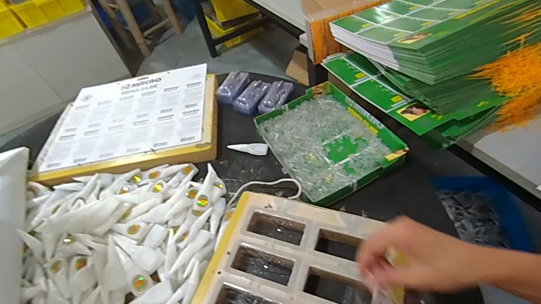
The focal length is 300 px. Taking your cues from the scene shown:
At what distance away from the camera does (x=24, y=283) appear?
0.495 metres

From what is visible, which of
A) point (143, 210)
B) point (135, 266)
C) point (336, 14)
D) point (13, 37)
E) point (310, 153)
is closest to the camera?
point (135, 266)

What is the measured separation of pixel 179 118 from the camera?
697 millimetres

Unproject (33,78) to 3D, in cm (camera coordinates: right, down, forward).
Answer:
(-165.8, -51.2, 207.9)

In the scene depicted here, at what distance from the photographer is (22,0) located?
1793 millimetres

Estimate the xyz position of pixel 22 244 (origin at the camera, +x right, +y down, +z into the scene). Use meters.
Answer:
(-0.440, 0.164, 0.529)

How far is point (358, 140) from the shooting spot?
0.616 m

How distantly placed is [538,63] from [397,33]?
0.242m

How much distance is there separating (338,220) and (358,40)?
38.9 centimetres

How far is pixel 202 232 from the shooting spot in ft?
1.658

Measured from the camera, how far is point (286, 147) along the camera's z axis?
2.044ft

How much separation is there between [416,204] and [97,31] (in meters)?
2.338

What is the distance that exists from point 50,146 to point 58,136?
0.103 ft

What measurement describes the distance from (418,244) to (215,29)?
2508 millimetres

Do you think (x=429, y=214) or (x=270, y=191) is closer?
(x=429, y=214)

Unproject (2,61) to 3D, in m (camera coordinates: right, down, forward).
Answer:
(-1.743, -0.589, 1.931)

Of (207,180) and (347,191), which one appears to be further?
(207,180)

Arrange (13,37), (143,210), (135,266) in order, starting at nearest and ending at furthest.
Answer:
(135,266) < (143,210) < (13,37)

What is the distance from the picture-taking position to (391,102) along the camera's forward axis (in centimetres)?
59.6

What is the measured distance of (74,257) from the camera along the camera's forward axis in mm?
487

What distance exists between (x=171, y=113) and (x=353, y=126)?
42.6 cm

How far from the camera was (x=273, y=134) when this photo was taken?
65.1 centimetres

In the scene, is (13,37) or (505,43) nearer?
(505,43)
